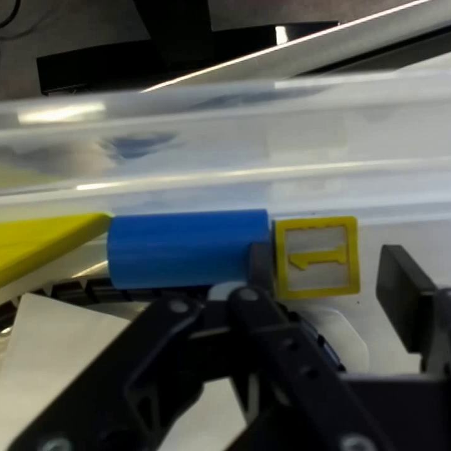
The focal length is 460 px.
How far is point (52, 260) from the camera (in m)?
0.196
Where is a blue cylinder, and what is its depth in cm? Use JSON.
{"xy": [180, 249], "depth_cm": 16.8}
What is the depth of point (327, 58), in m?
0.253
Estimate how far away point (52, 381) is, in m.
0.195
